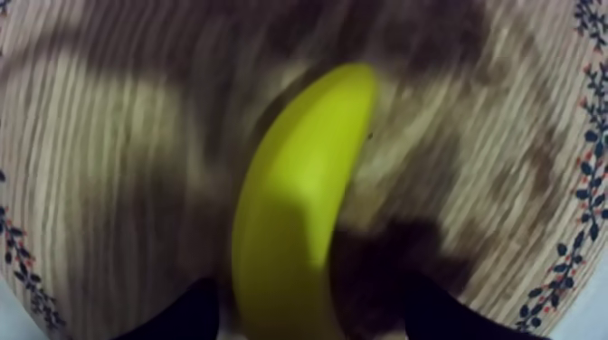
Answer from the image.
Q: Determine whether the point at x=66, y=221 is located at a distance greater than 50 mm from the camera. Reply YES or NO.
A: YES.
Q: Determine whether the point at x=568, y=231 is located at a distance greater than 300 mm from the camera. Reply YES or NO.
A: NO.
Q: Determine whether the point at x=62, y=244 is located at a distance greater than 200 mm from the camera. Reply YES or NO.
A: NO.
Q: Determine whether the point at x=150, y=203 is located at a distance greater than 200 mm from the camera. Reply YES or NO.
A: NO.
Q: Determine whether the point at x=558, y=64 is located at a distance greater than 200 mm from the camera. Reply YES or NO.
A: NO.
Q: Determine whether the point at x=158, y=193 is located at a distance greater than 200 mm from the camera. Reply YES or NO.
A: NO.
